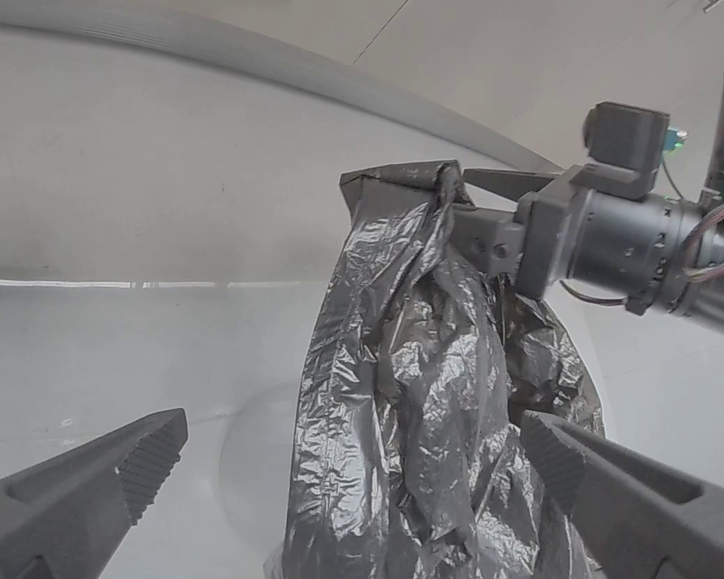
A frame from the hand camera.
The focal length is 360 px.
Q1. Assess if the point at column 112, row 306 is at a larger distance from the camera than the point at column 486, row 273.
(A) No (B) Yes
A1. (B)

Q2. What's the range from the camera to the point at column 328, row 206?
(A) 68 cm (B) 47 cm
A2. (B)

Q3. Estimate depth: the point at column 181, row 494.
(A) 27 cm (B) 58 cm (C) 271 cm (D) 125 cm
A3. (A)

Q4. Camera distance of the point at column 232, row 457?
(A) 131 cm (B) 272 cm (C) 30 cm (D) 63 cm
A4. (C)

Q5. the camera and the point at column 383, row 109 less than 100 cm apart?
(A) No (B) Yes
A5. (B)

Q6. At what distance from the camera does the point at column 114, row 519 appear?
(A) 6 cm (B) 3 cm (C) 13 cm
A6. (A)

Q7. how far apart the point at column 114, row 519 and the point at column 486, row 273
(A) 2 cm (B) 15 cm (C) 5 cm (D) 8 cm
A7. (B)

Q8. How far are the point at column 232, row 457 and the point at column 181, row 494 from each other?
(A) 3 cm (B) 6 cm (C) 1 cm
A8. (B)

